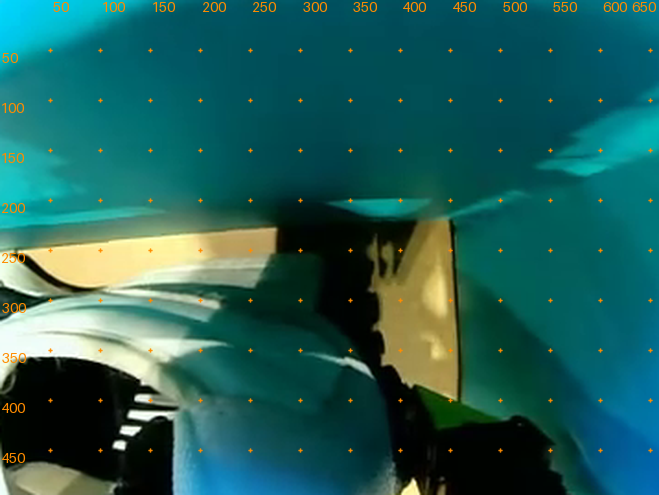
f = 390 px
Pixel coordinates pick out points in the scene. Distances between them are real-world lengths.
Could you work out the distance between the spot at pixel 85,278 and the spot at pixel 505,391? 7.0 in
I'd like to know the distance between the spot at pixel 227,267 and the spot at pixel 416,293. 2.9 in
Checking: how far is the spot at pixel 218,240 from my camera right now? 6.0 in
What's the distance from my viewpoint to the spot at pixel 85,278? 6.1 in
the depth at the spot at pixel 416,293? 5.9 in
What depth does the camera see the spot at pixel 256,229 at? 5.8 in
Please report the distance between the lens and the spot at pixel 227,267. 5.7 in
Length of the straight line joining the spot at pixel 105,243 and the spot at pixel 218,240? 2.2 in
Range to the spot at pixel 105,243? 6.1 in
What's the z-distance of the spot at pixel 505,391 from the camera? 4.2 in
